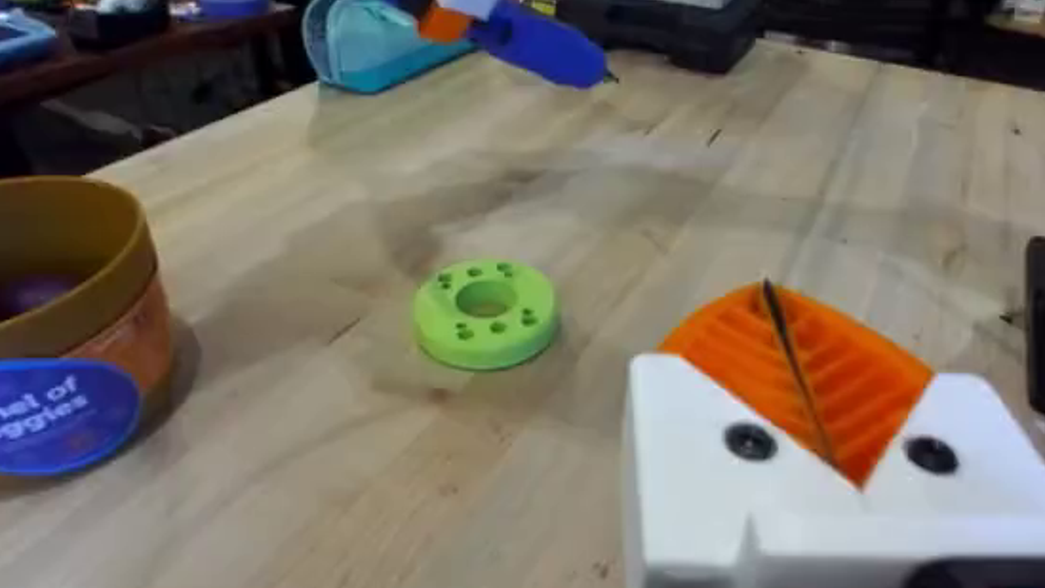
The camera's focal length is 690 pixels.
Judging by the image, how wide do you think the lime-green disc @ (484,314) is? Tell me briefly.
=> Close to 8.4 cm.
How far off is the orange bucket @ (61,347) from whoever took this picture? Answer in a sentence.
=> The depth is 29.7 cm.
